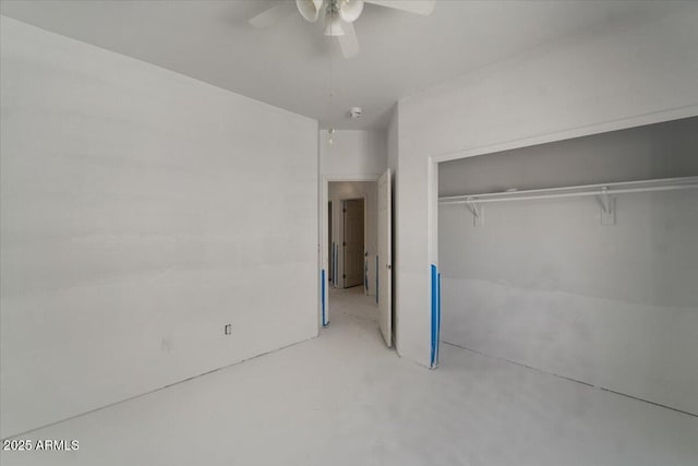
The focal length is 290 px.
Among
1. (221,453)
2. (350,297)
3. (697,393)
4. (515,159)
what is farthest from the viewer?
(350,297)

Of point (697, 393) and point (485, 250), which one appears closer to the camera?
point (697, 393)

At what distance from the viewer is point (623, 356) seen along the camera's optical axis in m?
2.34

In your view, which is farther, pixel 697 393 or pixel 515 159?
pixel 515 159

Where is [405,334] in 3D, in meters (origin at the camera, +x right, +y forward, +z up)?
(0.59, 3.02, -1.06)

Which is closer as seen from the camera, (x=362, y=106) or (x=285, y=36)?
(x=285, y=36)

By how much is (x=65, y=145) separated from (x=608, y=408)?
441cm

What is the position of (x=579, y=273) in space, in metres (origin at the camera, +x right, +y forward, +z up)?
(2.04, 2.56, -0.36)

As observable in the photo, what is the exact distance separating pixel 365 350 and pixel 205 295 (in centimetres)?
176

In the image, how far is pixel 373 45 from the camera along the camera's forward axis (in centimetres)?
213

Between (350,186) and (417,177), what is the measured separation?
11.3 ft

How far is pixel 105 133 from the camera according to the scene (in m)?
2.23

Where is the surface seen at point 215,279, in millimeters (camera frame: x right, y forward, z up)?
(-1294, 2807, -454)

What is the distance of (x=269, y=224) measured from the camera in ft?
10.6

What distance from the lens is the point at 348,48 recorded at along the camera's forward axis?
1.74 metres

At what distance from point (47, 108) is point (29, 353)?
1.68 m

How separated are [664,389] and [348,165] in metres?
3.66

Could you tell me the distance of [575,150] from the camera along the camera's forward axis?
2.60m

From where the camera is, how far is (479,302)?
10.5 feet

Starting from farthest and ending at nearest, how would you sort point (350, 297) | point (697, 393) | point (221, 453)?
point (350, 297) → point (697, 393) → point (221, 453)

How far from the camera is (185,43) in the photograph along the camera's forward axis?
2139 millimetres

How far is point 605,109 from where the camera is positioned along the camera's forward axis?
190cm

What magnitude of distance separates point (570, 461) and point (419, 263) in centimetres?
169
